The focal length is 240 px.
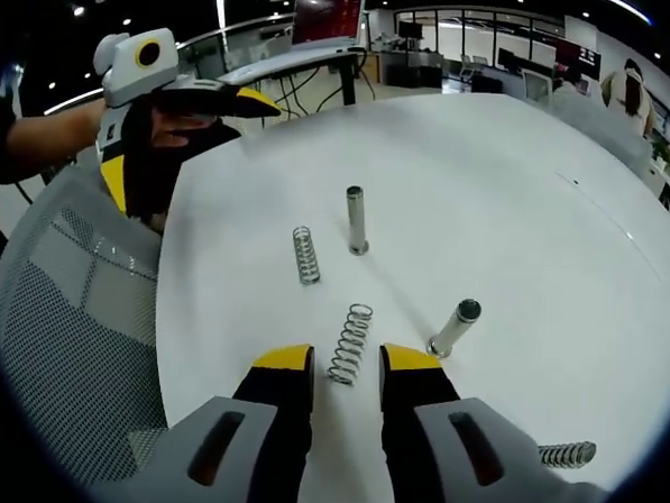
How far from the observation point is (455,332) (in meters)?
0.10

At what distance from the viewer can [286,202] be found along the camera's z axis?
0.25m

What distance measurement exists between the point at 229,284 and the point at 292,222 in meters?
0.09

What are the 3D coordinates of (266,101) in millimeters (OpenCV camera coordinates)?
(-65, -140, 186)

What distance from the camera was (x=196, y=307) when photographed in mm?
175

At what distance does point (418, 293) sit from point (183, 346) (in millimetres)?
184

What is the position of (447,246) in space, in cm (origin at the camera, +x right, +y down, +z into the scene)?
(9.4, -0.4, 18.5)

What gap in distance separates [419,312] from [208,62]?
6.05 metres

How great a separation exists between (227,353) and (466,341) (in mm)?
163

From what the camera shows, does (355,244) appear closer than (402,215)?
Yes

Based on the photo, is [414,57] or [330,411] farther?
[414,57]

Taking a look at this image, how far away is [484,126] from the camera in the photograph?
0.37 m

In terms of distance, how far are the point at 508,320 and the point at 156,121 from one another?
37.1 cm

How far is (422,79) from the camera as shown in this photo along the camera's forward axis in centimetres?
373.0

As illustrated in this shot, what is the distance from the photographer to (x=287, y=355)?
0.10 metres

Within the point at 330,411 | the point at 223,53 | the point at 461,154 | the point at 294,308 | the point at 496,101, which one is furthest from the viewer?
the point at 223,53

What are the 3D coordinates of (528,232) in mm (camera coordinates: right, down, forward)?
(192, -17, 180)

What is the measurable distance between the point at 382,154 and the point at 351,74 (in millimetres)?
407

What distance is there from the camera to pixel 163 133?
0.632ft

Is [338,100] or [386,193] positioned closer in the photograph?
[386,193]

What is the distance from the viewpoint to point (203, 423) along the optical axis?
48 millimetres

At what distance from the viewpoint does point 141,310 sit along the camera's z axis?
0.18 meters

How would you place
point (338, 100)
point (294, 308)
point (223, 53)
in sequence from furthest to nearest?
1. point (223, 53)
2. point (338, 100)
3. point (294, 308)
